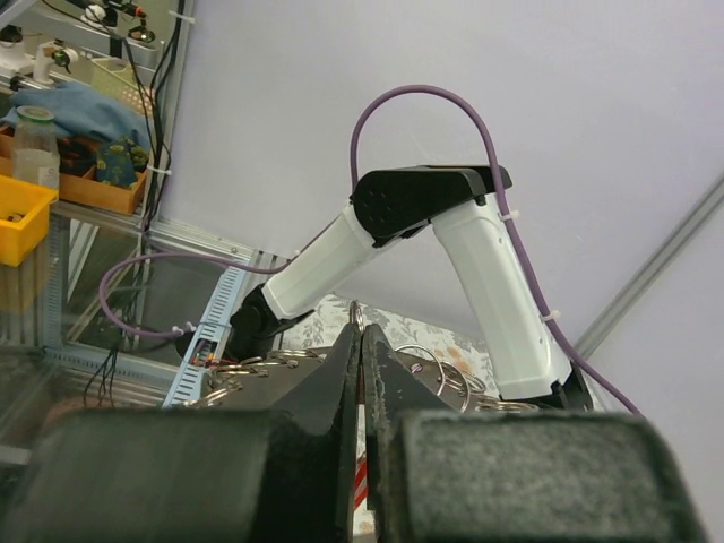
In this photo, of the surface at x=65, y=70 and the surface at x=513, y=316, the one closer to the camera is the surface at x=513, y=316.
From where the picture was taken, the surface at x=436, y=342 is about 902 mm away.
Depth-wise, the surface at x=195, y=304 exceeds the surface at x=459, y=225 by 343 mm.
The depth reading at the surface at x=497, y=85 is 759 mm.
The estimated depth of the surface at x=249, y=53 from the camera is 722 mm.
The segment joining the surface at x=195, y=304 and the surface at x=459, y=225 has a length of 508 mm.
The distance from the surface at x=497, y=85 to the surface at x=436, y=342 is 492 mm.
